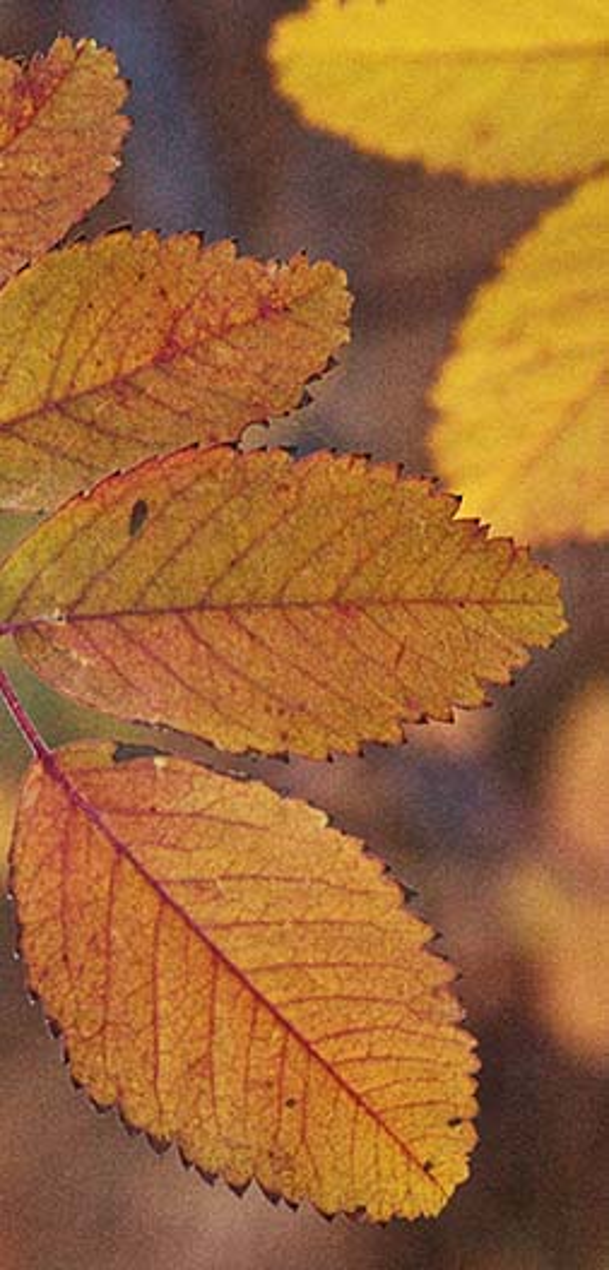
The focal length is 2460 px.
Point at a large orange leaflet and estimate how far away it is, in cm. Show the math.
Position in the image: (244, 980)
Endpoints: (32, 773), (451, 1187)
Size in the image = √((451 - 32)² + (1187 - 773)²) = 589 px
True size ≈ 3.3 cm
Distance from the camera = focal length · true size / size in the image = 2460 · 3.3 / 589 = 13.8 cm
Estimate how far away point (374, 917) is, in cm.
13.9
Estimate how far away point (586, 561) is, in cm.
15.5
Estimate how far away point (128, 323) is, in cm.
14.3
